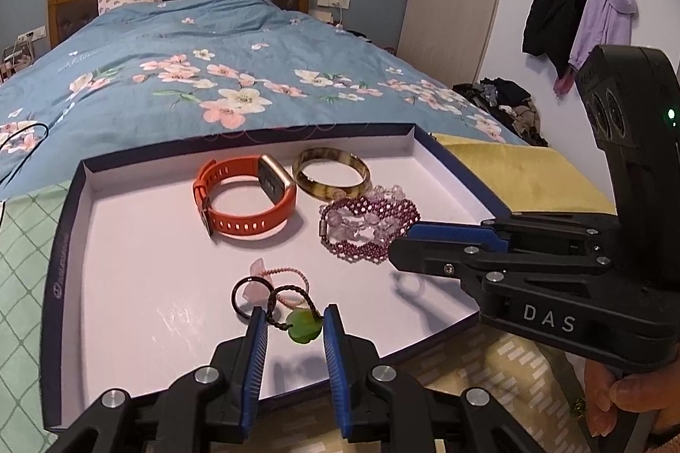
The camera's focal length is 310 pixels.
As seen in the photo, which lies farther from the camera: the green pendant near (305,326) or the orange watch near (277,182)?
The orange watch.

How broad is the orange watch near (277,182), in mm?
Roughly 62 mm.

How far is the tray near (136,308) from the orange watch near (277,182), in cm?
Roughly 11.6 cm.

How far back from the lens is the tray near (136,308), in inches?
Roughly 5.8 in.

